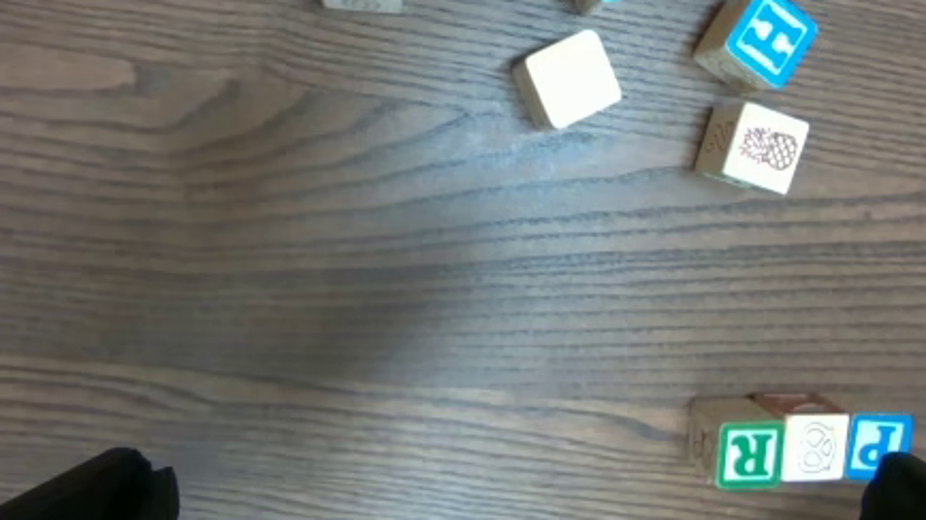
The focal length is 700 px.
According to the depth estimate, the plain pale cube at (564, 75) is 264 millimeters from the camera.
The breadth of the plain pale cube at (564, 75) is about 33 millimeters.
